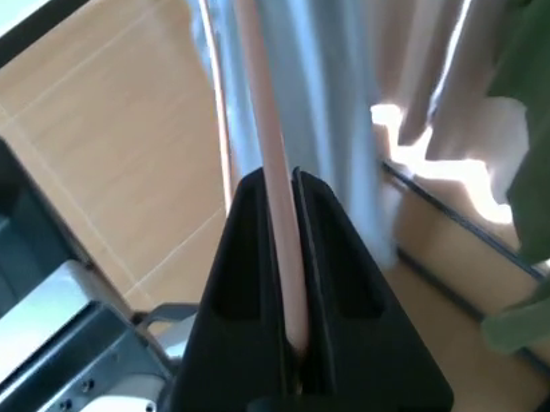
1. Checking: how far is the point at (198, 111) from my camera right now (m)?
around 1.318 m
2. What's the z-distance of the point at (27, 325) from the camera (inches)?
around 14.4 in
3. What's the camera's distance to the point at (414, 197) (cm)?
around 110.7 cm
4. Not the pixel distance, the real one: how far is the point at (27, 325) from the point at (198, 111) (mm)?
around 1030 mm
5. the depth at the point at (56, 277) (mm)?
around 378 mm
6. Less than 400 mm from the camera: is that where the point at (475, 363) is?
no
